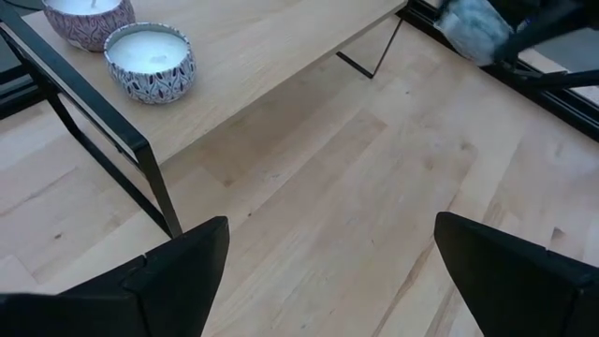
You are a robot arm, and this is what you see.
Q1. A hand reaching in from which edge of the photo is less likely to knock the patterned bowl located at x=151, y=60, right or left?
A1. right

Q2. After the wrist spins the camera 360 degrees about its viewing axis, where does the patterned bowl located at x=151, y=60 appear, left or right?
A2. left

